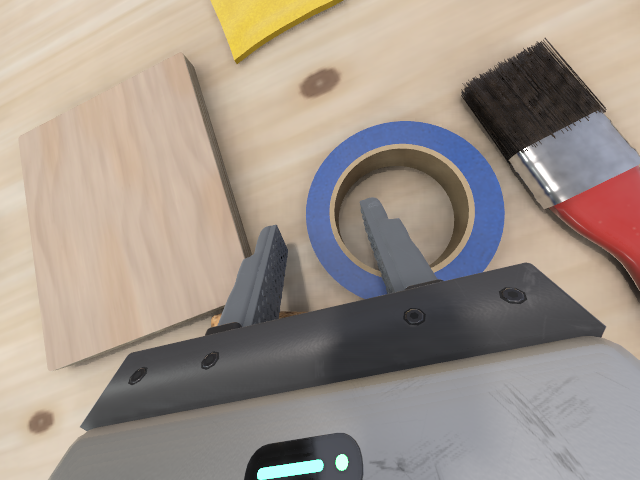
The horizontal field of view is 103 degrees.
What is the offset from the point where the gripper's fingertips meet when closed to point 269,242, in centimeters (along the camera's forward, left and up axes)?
(-1.9, 2.7, -0.9)

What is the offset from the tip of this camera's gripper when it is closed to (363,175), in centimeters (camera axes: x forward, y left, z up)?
(3.1, -3.0, 3.8)

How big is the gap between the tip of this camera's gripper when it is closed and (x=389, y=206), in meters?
0.06

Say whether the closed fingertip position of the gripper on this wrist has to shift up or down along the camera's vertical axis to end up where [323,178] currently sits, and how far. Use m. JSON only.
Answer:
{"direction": "up", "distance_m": 0.031}

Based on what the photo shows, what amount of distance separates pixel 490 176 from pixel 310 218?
0.346 feet

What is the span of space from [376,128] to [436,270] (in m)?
0.09

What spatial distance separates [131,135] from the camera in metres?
0.21

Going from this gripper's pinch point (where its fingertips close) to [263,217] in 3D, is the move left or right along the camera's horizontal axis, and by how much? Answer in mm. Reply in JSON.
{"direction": "left", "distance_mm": 44}

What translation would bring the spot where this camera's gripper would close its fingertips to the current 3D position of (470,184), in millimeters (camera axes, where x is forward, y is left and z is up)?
(-7, -84, 24)

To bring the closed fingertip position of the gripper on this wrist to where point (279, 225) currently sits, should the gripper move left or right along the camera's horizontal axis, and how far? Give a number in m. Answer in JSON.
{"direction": "left", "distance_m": 0.031}

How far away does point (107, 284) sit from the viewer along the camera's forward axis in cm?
19.1

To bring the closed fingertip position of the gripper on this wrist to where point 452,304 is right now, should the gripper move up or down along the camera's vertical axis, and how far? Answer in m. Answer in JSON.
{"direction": "down", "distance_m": 0.022}

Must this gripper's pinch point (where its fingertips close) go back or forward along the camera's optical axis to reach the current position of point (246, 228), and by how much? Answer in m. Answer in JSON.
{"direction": "forward", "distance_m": 0.042}

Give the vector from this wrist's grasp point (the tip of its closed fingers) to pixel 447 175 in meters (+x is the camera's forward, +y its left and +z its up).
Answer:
(0.005, -0.077, 0.032)

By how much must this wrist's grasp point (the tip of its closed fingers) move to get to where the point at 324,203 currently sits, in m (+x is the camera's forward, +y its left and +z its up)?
(0.007, -0.002, 0.015)

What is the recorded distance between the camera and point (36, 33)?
10.58 inches

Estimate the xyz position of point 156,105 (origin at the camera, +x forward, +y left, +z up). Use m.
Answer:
(0.207, 0.132, 0.109)

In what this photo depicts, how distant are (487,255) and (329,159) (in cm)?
10.6

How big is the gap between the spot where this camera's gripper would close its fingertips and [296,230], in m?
0.04

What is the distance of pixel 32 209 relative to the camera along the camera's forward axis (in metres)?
0.21
